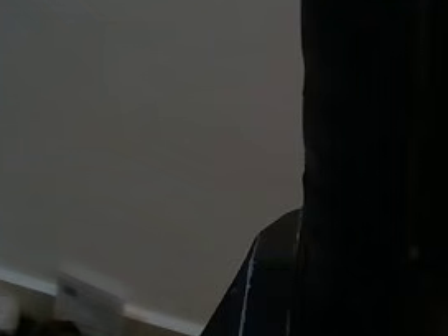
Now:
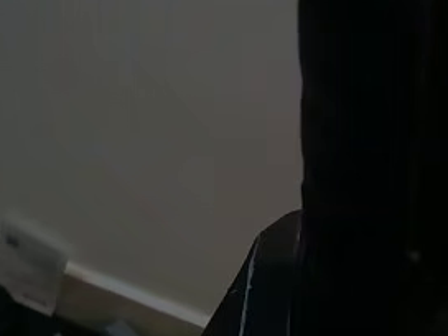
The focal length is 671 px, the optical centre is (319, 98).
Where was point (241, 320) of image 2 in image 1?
on the gripper
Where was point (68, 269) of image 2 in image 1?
[126, 312]
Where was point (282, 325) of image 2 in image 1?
on the gripper
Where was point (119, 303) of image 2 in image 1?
out of view
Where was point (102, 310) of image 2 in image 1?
out of view
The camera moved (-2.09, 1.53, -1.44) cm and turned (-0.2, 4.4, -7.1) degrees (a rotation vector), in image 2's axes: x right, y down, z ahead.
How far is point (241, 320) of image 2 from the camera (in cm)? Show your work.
Same point in image 1: it moves with the camera, so can't triangulate
Estimated depth ~ 7.2 cm
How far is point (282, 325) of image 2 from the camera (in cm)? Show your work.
Same point in image 1: it moves with the camera, so can't triangulate
Estimated depth ~ 7.0 cm
